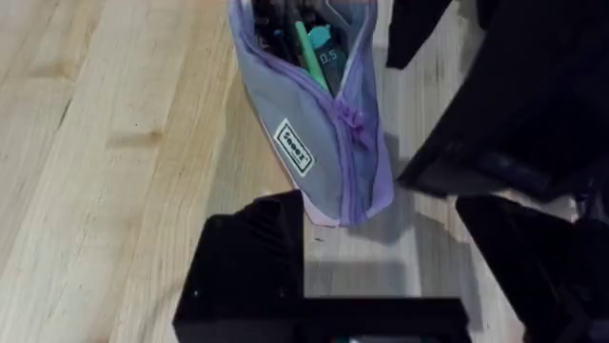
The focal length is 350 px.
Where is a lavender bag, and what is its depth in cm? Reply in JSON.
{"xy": [314, 143], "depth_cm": 22.7}
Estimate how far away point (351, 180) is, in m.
0.224
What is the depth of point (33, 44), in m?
0.330
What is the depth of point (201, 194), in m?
0.285
